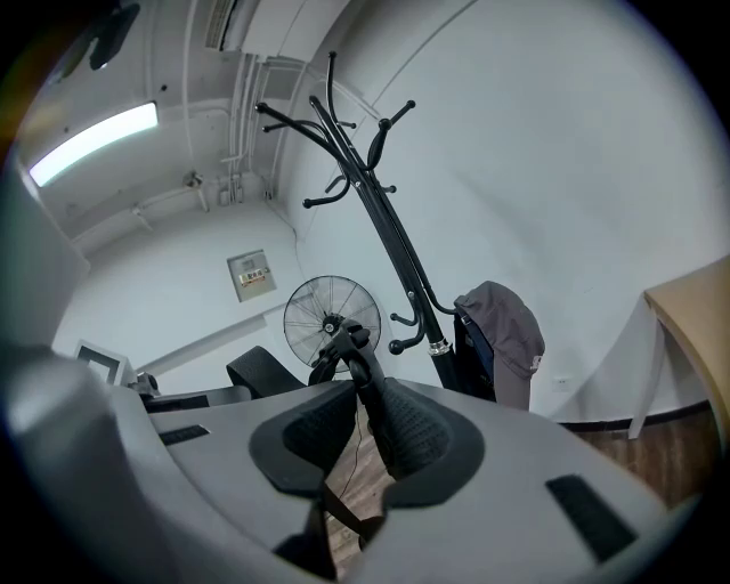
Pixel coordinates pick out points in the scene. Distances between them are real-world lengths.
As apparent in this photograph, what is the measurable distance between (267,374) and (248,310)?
80.08 inches

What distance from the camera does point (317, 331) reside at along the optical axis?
1380 mm

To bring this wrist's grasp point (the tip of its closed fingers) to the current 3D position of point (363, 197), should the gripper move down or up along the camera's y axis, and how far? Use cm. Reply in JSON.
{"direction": "up", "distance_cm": 25.6}

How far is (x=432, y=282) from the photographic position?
3.016ft

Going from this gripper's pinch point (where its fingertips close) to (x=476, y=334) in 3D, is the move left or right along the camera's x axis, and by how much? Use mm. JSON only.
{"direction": "right", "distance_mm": 207}

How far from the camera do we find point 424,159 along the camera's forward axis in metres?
0.694

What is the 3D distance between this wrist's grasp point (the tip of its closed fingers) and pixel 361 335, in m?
0.027

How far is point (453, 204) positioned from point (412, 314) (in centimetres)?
71.1

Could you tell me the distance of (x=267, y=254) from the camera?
199.8 cm

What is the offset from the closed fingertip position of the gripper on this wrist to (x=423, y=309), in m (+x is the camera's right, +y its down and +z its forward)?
(0.113, -0.027, 0.216)

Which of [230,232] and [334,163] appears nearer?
[334,163]

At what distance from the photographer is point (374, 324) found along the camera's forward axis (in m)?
1.321

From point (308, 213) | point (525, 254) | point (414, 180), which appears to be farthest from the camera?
point (308, 213)

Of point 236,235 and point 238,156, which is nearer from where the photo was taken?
point 238,156

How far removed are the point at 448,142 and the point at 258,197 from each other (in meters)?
2.553

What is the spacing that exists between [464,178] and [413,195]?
28.1 cm

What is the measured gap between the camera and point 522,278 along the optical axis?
564 millimetres

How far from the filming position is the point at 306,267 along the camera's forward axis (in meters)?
2.144

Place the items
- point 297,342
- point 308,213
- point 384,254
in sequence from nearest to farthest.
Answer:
point 384,254 < point 297,342 < point 308,213

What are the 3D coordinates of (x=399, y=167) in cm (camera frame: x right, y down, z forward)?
(17.0, -70.1, 80.8)

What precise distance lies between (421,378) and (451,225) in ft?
3.750

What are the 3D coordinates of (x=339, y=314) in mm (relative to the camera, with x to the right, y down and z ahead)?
(-235, 148, 1376)

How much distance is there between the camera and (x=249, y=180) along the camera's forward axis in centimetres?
172.2

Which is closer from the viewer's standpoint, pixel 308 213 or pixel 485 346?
pixel 485 346

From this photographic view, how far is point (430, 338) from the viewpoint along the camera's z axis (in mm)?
333

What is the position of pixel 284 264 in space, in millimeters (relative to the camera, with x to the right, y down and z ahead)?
(-1081, -411, 2087)

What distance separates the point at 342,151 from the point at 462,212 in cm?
59.6
